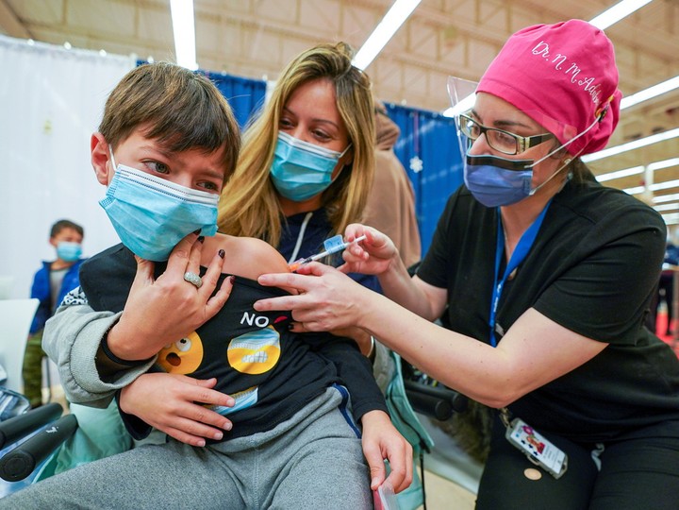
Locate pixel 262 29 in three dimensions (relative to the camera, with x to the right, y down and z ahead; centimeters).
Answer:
(-145, -425, 796)

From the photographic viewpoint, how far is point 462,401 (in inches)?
49.6

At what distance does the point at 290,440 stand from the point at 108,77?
12.8 ft

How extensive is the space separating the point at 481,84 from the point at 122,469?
1287mm

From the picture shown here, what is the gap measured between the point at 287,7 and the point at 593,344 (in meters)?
8.24

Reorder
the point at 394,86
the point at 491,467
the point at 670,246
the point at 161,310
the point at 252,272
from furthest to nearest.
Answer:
the point at 394,86 > the point at 670,246 > the point at 491,467 > the point at 252,272 > the point at 161,310

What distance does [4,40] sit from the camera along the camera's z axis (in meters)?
3.45

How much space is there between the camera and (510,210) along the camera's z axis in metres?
1.33

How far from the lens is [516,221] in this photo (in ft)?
4.33

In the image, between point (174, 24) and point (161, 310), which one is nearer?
point (161, 310)

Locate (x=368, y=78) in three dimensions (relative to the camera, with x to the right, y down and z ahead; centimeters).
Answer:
(10, -60, 144)

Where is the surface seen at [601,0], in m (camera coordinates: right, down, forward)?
(4.07, -3.96, 6.56)

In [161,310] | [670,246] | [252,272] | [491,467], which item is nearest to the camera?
[161,310]

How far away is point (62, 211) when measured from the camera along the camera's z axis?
3525mm

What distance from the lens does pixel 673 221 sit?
15688 mm

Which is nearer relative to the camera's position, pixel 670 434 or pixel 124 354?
pixel 124 354

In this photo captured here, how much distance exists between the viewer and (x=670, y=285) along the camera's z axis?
22.1ft

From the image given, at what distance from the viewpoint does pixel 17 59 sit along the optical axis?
3.49 meters

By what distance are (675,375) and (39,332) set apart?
9.43ft

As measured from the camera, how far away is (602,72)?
1.09 metres

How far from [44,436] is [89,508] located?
0.25m

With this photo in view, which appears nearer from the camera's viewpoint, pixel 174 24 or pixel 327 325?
pixel 327 325

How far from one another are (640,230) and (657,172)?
15.2m
